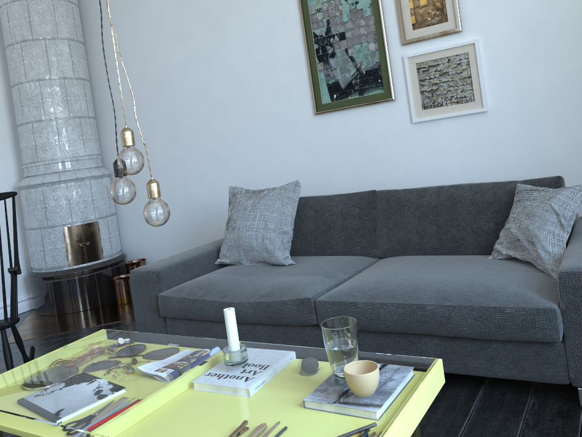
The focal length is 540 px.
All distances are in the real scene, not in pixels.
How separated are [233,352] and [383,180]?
1.98 metres

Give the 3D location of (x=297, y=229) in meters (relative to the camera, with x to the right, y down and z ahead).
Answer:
(0.04, 0.06, 3.26)

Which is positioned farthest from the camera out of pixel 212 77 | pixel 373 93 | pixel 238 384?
pixel 238 384

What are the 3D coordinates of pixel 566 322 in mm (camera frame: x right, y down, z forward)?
(937, 350, 1903)

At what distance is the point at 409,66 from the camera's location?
3148mm

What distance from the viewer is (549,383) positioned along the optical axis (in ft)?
6.52

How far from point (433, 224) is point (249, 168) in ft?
5.10

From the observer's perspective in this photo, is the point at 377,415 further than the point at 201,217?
Yes

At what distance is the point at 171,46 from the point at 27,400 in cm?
696

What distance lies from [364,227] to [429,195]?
1.34 ft

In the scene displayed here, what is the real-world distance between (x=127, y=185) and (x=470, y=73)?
218 centimetres

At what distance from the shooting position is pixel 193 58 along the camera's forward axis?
399cm

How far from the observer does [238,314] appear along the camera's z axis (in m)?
2.63

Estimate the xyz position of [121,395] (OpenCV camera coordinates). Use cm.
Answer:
(-291, 301, 970)

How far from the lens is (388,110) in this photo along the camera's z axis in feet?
10.8

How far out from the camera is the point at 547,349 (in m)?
1.96

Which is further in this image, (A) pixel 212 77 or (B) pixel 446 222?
(A) pixel 212 77

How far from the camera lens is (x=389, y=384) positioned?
11136mm

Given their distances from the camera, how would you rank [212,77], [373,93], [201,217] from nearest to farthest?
1. [373,93]
2. [212,77]
3. [201,217]

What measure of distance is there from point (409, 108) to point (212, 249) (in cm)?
147

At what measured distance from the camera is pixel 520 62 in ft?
9.33

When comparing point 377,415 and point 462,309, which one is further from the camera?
point 377,415

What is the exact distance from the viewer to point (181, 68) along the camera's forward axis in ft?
13.3
